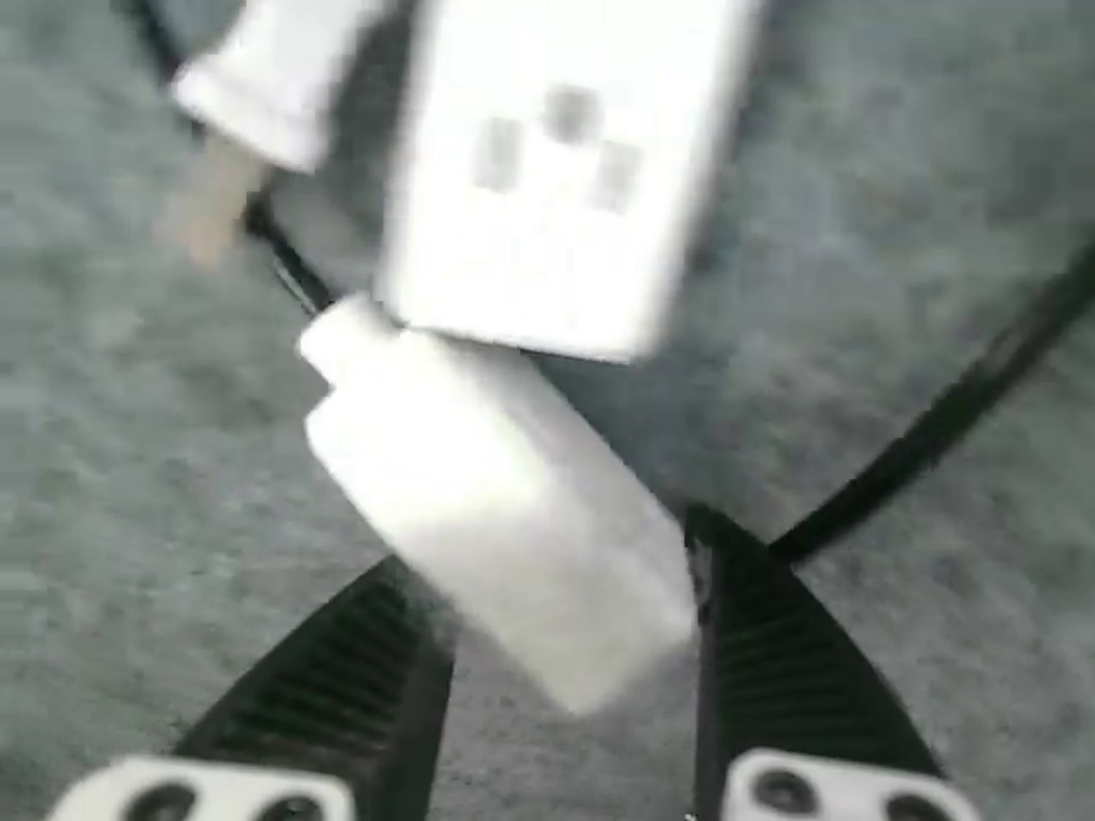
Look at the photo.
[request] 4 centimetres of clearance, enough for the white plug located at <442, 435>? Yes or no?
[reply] yes
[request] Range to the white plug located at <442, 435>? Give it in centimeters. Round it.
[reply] 9 centimetres
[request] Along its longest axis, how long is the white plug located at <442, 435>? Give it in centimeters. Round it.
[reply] 6 centimetres
